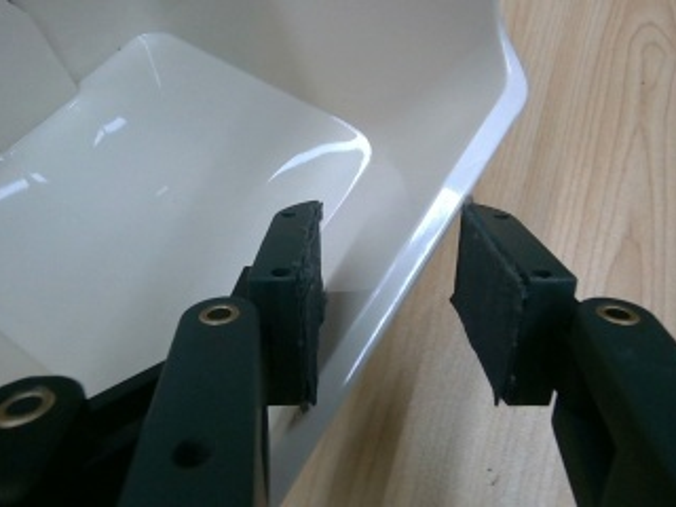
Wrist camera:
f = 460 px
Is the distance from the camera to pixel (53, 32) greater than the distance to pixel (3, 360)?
yes
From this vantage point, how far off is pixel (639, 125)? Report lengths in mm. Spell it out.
one hundred seventy-seven millimetres
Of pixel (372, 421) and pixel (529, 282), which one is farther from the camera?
pixel (372, 421)
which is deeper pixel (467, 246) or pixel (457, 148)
pixel (457, 148)
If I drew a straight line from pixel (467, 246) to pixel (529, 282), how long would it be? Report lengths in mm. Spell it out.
twenty-five millimetres
